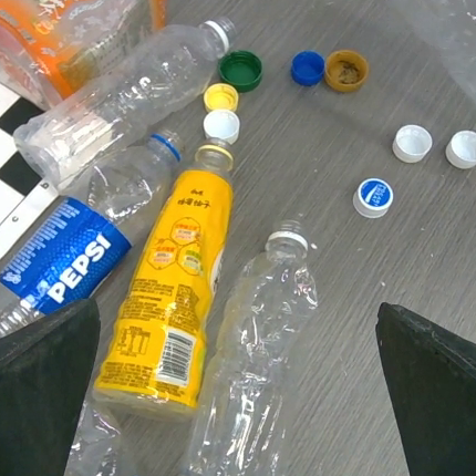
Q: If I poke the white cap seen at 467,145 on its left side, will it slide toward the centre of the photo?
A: no
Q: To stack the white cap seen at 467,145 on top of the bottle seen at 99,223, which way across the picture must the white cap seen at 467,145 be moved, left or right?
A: left
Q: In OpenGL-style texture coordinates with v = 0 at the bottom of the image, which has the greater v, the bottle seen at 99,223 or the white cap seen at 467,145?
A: the white cap
